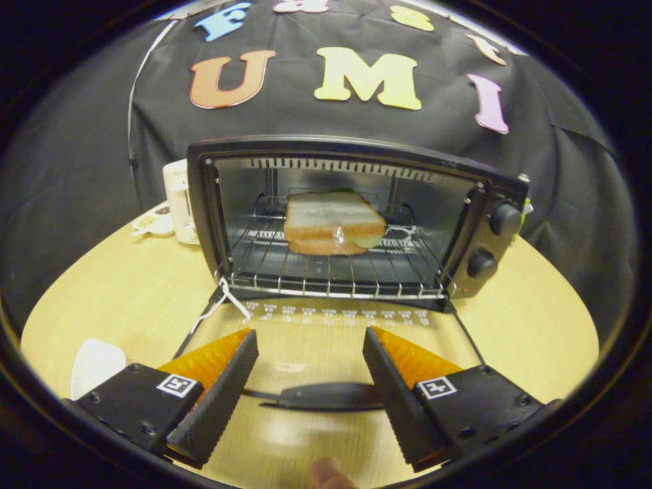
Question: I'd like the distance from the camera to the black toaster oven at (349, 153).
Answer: 15.3 centimetres

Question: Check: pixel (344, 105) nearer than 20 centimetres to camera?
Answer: no

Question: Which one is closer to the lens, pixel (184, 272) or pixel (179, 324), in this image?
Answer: pixel (179, 324)

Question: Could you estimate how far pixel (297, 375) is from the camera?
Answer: 15.9 centimetres

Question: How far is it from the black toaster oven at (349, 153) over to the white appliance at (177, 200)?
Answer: 28.5 centimetres

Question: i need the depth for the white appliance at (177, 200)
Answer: 28.9 centimetres

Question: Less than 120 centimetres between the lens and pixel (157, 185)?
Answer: yes

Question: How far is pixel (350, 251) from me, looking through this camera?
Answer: 21.5 centimetres

